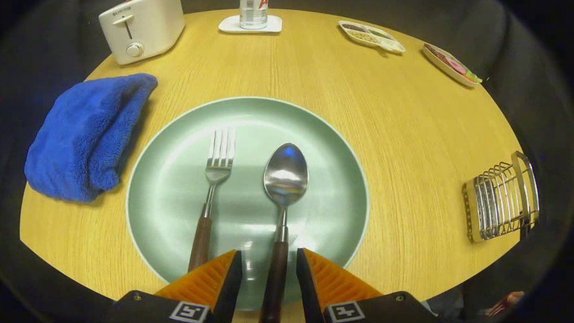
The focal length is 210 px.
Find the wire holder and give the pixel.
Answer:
(502, 196)

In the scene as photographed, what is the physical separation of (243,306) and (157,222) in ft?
0.360

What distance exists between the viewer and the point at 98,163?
0.454ft

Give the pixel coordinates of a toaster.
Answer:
(141, 25)

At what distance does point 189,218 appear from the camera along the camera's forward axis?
0.518ft

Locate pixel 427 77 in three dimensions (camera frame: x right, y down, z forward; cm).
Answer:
(32.3, -22.0, 34.6)

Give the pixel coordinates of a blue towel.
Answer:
(86,134)

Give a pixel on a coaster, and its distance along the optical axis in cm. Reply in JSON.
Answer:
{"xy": [227, 25], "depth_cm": 34.6}

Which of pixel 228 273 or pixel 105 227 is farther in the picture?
pixel 105 227

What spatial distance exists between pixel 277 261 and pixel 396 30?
2.747ft

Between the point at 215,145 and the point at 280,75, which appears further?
the point at 280,75

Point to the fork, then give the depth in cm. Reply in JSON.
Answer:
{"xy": [220, 161], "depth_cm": 18.5}

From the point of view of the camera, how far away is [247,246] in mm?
155

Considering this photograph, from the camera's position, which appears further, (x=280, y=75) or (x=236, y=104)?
(x=280, y=75)

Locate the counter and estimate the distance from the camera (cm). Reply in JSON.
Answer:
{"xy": [409, 143], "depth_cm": 23.5}

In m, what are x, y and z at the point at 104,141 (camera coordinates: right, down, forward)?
(-0.181, -0.024, 0.144)

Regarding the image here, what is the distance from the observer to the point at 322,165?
7.75 inches

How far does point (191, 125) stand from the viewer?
0.189 meters

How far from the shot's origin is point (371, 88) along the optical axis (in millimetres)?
284

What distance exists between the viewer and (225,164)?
184mm

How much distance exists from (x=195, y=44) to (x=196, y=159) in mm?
303

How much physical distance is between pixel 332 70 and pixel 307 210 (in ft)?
0.830

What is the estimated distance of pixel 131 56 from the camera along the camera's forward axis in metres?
0.242
